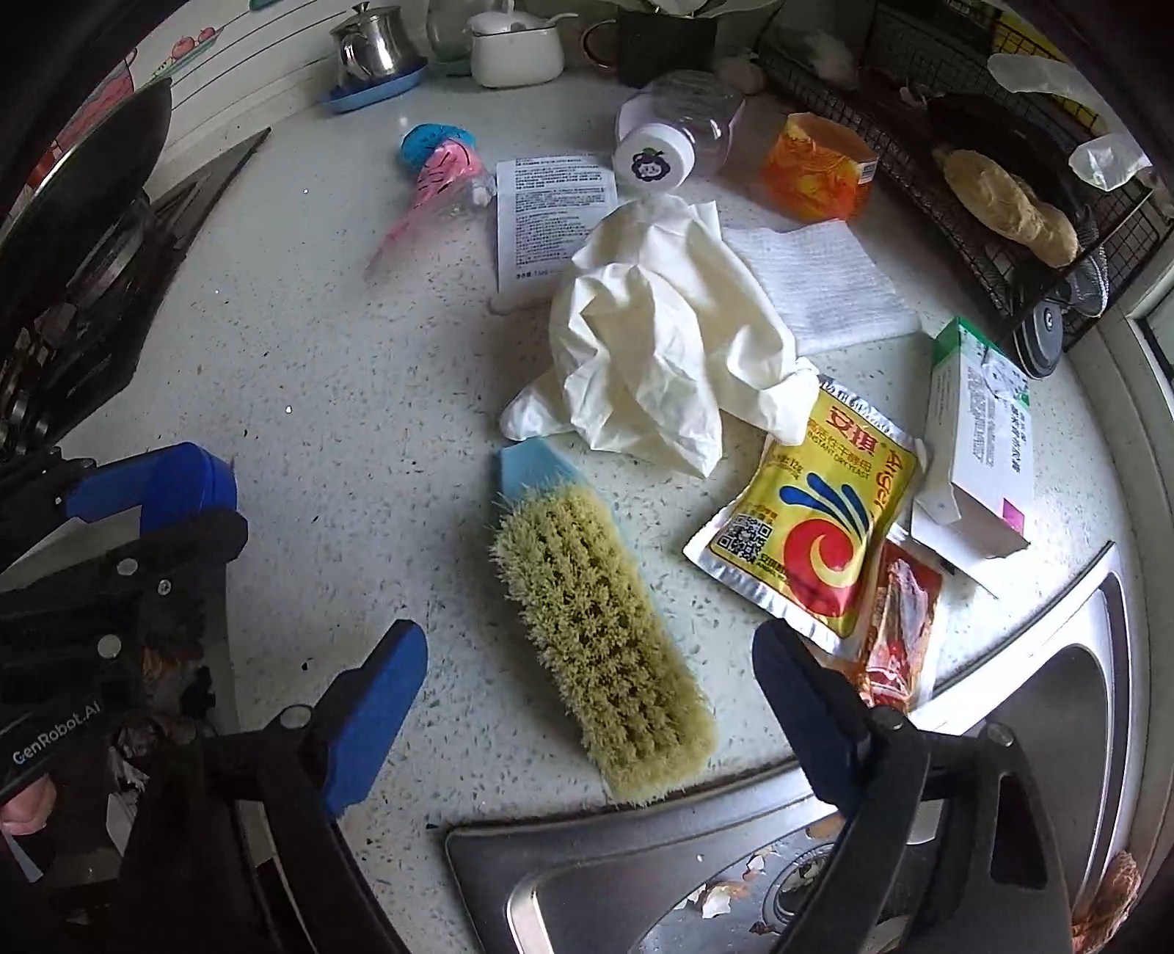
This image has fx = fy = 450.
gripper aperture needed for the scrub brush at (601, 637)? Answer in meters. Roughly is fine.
0.03 m
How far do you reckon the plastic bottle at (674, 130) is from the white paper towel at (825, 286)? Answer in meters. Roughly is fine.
0.11 m
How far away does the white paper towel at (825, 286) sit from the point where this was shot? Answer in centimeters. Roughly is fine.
18 cm
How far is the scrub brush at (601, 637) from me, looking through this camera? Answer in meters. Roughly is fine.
0.11 m
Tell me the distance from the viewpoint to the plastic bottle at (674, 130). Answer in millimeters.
166 mm
